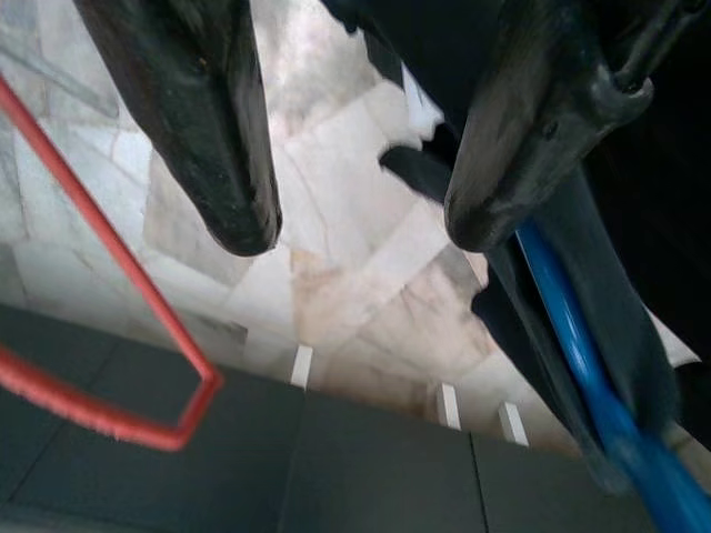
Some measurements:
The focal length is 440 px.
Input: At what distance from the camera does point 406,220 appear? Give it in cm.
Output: Approximately 94.8 centimetres.
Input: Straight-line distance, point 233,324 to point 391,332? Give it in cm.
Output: Approximately 40.7 centimetres.
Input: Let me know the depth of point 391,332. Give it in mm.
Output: Approximately 1131 millimetres.
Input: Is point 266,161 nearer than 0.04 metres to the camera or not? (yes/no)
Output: No.
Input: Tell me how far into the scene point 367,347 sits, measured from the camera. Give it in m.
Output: Approximately 1.164 metres.
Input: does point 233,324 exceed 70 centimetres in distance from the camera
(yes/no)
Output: Yes.
